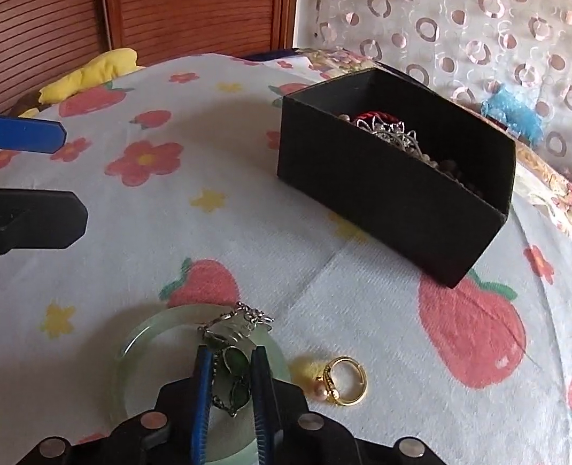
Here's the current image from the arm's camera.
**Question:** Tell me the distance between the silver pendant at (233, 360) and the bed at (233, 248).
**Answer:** 6.4 cm

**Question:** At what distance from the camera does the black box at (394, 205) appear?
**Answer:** 16.4 cm

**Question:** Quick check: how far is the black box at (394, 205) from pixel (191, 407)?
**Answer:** 13.4 cm

